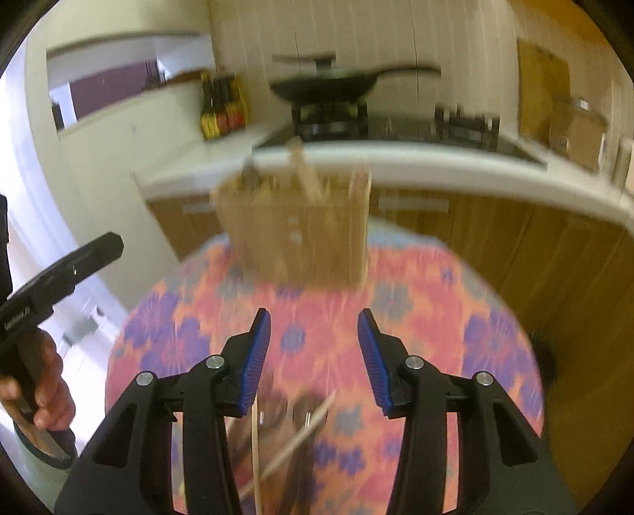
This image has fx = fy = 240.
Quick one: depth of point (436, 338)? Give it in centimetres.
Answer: About 25.8 centimetres.
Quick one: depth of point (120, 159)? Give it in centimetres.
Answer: About 46.0 centimetres.
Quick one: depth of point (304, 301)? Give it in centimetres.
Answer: About 32.6 centimetres.
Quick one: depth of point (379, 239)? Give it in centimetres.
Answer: About 39.7 centimetres.
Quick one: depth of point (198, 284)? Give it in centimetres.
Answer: About 37.2 centimetres.
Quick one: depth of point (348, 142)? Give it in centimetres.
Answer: About 48.6 centimetres.
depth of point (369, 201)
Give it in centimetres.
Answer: About 46.7 centimetres.
